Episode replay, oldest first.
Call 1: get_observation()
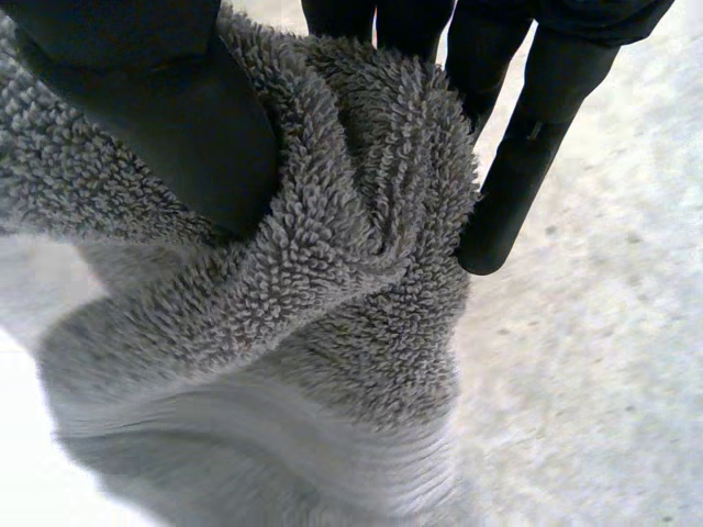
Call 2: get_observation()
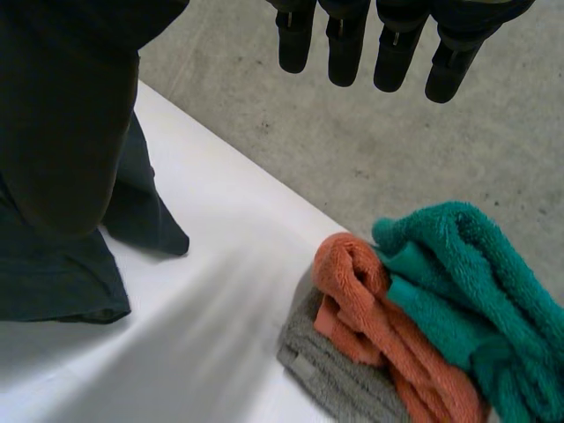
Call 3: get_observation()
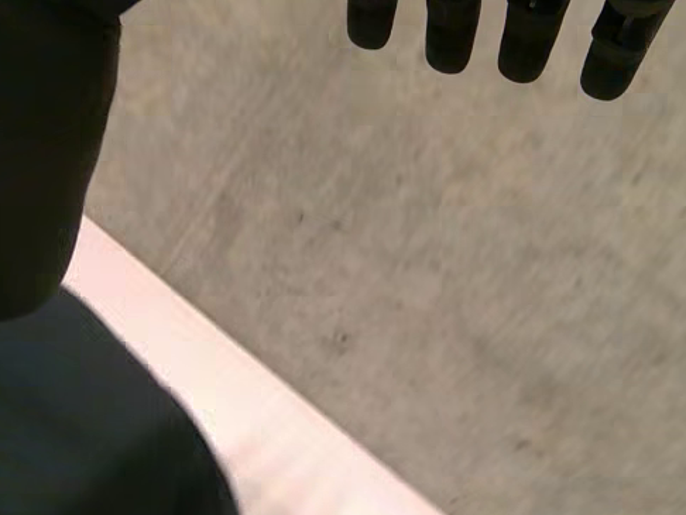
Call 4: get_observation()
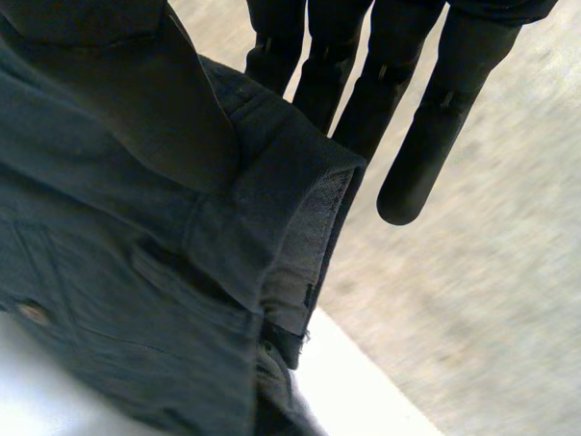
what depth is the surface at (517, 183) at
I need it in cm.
Along the camera's viewing axis, the surface at (517, 183) is 61.6 centimetres out.
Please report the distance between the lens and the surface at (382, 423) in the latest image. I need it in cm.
The depth at the surface at (382, 423) in the latest image is 54.7 centimetres.
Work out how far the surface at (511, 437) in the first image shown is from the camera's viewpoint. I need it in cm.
The camera sees the surface at (511, 437) in the first image shown at a depth of 55.1 centimetres.
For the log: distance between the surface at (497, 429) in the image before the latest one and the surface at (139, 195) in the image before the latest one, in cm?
Taking depth into account, the surface at (497, 429) in the image before the latest one and the surface at (139, 195) in the image before the latest one are 46.1 centimetres apart.
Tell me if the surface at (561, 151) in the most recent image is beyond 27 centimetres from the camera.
Yes.
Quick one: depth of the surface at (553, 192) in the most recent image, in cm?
The distance between the lens and the surface at (553, 192) in the most recent image is 59.8 centimetres.
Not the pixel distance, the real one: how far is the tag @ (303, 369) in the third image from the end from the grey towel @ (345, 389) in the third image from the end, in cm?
The straight-line distance between the tag @ (303, 369) in the third image from the end and the grey towel @ (345, 389) in the third image from the end is 3.7 centimetres.
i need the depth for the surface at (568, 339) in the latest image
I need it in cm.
The estimated depth of the surface at (568, 339) in the latest image from the camera is 59.0 centimetres.
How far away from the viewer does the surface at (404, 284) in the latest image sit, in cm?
From where the picture was taken, the surface at (404, 284) in the latest image is about 67.7 centimetres away.
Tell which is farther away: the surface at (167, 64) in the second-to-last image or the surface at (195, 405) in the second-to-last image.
Out of the surface at (167, 64) in the second-to-last image and the surface at (195, 405) in the second-to-last image, the one further from the camera is the surface at (167, 64) in the second-to-last image.
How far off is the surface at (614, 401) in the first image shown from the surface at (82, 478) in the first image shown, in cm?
As the crow flies, the surface at (82, 478) in the first image shown to the surface at (614, 401) in the first image shown is 65.0 centimetres.
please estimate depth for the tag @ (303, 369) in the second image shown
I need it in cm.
From the lens, the tag @ (303, 369) in the second image shown is about 28.3 centimetres away.
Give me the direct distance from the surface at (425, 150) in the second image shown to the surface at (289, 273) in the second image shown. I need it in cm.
In the real scene, the surface at (425, 150) in the second image shown and the surface at (289, 273) in the second image shown are separated by 37.0 centimetres, point to point.
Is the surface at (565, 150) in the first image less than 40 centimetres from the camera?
No.
